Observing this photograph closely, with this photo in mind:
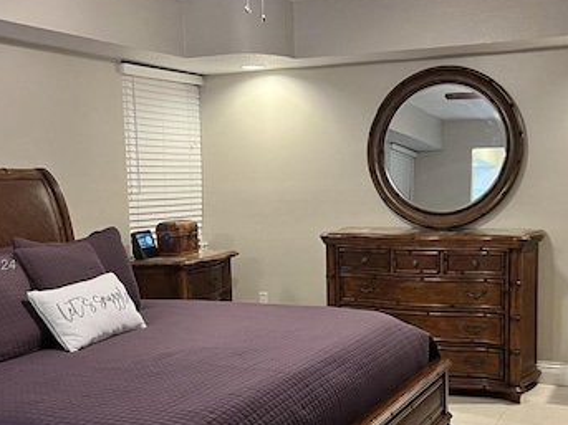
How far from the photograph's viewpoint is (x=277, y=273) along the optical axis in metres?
5.82

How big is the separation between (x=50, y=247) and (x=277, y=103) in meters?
2.61

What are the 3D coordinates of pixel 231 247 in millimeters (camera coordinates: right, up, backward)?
(-418, -282, -5999)

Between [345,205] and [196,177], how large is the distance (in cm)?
127

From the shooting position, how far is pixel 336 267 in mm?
5028

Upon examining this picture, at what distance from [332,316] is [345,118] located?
238cm

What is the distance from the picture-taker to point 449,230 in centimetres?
509

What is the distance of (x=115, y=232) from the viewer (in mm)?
4039

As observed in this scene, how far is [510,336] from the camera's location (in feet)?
14.8

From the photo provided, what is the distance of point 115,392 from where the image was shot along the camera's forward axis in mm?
2323

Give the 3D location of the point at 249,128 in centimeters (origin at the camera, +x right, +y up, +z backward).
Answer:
(-26, 64, -584)

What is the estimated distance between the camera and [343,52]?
5107 millimetres

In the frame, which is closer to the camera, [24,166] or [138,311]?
[138,311]

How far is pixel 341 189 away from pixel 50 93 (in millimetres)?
2099

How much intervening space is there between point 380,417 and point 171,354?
2.69 feet

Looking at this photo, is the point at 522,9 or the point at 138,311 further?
the point at 522,9

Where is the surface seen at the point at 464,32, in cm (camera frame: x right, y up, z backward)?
(114, 113, -473)

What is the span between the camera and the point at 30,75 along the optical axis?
4.45 m

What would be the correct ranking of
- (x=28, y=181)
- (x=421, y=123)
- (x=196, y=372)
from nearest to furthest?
(x=196, y=372) → (x=28, y=181) → (x=421, y=123)

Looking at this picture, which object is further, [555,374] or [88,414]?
[555,374]

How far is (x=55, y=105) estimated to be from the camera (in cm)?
462

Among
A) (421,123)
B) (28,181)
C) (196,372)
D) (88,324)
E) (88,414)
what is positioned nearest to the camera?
(88,414)

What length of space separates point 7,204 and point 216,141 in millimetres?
2202
